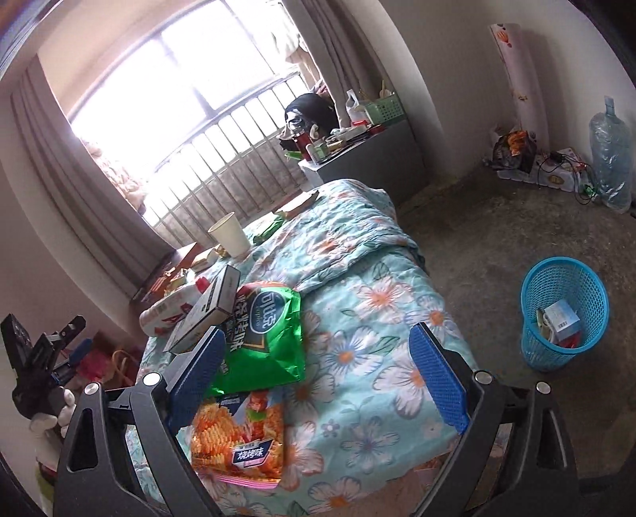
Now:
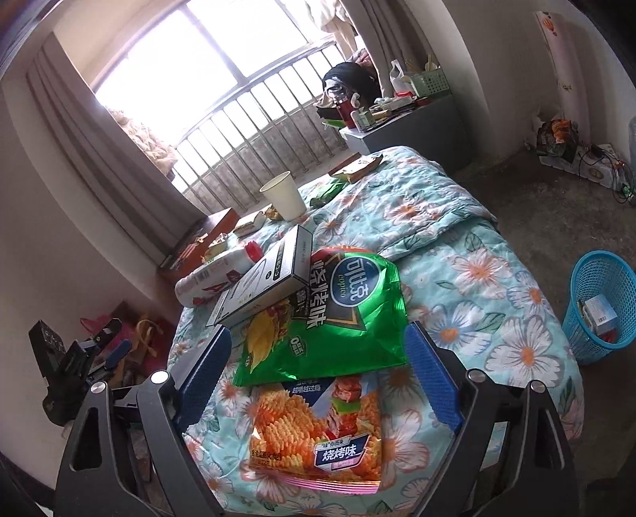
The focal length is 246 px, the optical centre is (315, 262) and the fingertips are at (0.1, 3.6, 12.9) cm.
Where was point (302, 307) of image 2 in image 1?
[229, 334]
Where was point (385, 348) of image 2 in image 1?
[283, 368]
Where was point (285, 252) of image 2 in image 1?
[215, 288]
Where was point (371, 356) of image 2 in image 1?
[274, 374]
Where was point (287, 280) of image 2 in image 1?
[213, 313]
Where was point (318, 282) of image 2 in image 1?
[242, 313]
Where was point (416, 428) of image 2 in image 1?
[311, 437]
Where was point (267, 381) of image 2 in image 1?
[204, 396]
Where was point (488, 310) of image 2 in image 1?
[384, 334]
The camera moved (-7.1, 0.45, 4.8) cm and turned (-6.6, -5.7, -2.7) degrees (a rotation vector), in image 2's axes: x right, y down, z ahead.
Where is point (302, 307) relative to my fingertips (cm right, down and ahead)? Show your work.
Match in image 1: (229, 334)
Lens distortion: too large to triangulate
Depth: about 26.9 cm
Right of the camera = (x - centre x) * depth / focal length = (302 - 315) * 26.9 / 246 = -1.4 cm
Down from the camera = (y - centre y) * depth / focal length = (307 - 262) * 26.9 / 246 = 4.9 cm
From the fingertips = (right, down, depth) - fingertips = (-1.4, 4.9, 26.9) - (0.1, 3.6, 12.9) = (-1.5, 1.3, 14.0) cm
Is that point where the fingertips would close? no
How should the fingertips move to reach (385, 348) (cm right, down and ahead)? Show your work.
Match in image 1: (283, 368)
Lens distortion: too large to triangulate
Depth: about 18.9 cm
Right of the camera: about 5.8 cm
Down from the camera: about 7.1 cm
From the fingertips = (right, down, depth) - fingertips = (5.8, 7.1, 18.9) - (0.1, 3.6, 12.9) = (5.7, 3.5, 6.0) cm
Is that point where the fingertips would close? no
